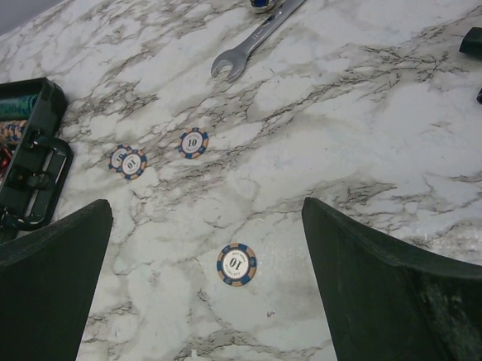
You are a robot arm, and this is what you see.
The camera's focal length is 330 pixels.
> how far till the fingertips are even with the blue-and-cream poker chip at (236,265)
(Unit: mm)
about 45 millimeters
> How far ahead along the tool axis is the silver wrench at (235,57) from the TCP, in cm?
about 27.9 centimeters
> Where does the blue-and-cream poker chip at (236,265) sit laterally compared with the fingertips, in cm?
2.3 centimeters to the right
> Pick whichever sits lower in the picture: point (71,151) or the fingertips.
the fingertips
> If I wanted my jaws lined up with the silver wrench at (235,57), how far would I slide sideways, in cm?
2.7 centimeters to the right
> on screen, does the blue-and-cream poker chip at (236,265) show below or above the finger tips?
below
